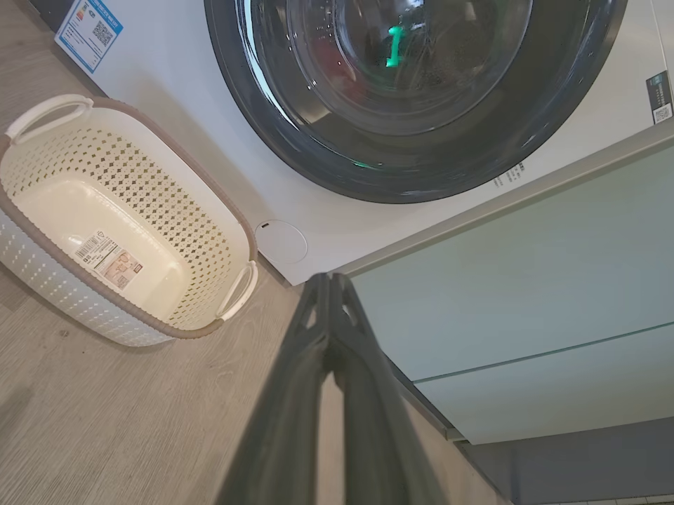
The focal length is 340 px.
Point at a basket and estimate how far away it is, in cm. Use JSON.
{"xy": [114, 229], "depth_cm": 51.4}
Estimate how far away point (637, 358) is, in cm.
73.0
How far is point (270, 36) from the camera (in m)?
0.450
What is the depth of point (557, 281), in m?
0.633
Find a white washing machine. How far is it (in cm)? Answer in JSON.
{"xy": [367, 113], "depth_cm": 49.9}
